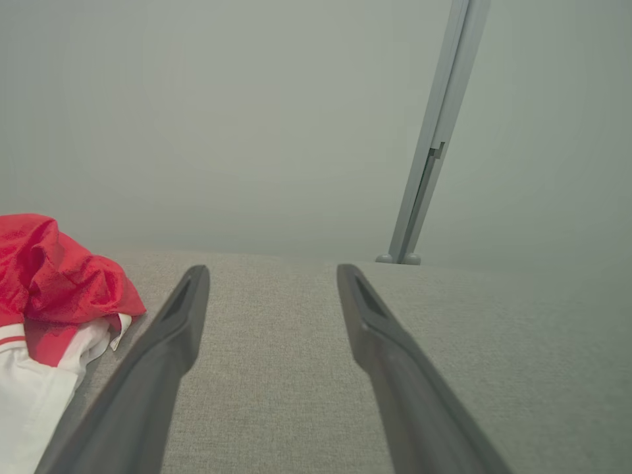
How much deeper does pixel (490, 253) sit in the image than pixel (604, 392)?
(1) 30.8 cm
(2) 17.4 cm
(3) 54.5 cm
3
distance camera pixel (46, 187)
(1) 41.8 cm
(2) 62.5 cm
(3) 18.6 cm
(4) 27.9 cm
2
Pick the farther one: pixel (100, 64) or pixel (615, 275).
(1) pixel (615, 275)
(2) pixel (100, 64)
1
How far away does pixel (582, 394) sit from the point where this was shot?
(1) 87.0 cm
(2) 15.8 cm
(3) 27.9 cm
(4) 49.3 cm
3
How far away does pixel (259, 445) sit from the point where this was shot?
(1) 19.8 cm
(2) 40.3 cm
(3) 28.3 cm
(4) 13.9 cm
1
